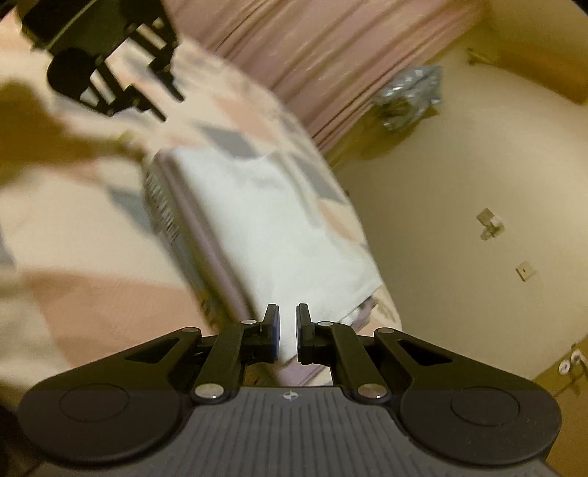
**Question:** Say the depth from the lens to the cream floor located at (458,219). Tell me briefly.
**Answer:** Depth: 1.22 metres.

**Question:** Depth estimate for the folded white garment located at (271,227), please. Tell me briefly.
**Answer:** Depth: 0.30 metres.

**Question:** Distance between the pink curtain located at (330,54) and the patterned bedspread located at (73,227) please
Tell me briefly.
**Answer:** Looks like 2.02 metres.

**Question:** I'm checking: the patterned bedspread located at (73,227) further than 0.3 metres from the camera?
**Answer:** no

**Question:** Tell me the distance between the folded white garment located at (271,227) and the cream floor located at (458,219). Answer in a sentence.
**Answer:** It comes to 1.27 metres.

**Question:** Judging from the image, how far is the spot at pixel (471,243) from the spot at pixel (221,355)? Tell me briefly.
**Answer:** About 1.38 metres.

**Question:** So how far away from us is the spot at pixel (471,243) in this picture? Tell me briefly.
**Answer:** Roughly 1.13 metres from the viewpoint.

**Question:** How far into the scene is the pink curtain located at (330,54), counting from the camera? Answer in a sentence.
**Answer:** It's about 1.59 metres away.

